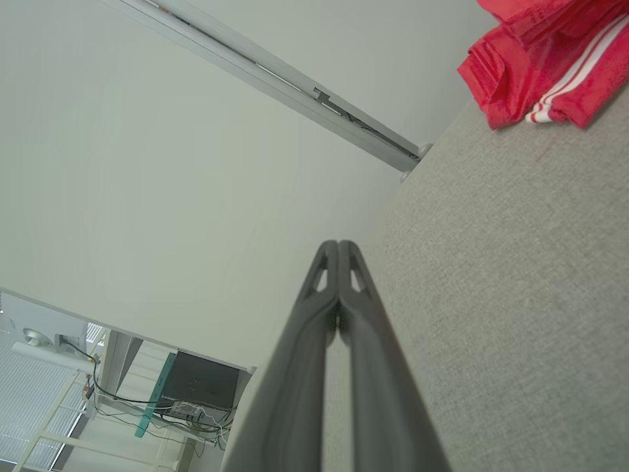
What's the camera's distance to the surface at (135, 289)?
Approximately 101.4 cm
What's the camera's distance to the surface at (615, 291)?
Approximately 13.4 cm
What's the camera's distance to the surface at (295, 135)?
Approximately 67.4 cm
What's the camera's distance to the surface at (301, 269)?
Approximately 90.9 cm
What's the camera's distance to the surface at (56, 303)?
Approximately 106.2 cm
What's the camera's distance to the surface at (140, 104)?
Approximately 66.2 cm
